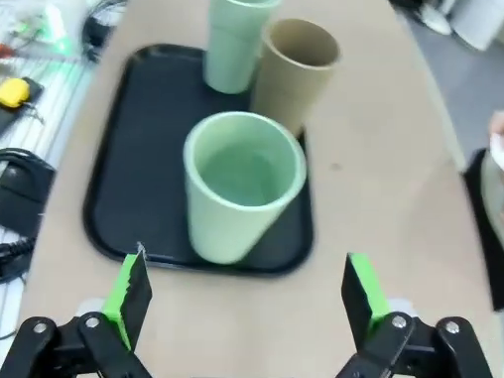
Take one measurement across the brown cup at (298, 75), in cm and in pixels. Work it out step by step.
Real size ≈ 7.2 cm
Endpoints: (262, 56), (323, 89)
Apparent size = √((323 - 262)² + (89 - 56)²) = 69 px
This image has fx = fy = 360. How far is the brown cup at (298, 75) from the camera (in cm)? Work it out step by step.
Distance from the camera = focal length · real size / apparent size = 360 · 7.2 / 69 = 37.6 cm
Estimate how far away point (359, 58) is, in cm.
62.6
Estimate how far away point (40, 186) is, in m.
0.516
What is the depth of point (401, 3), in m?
2.543
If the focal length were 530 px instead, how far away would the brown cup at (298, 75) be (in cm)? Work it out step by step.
Distance from the camera = focal length · real size / apparent size = 530 · 7.2 / 69 = 55.3 cm
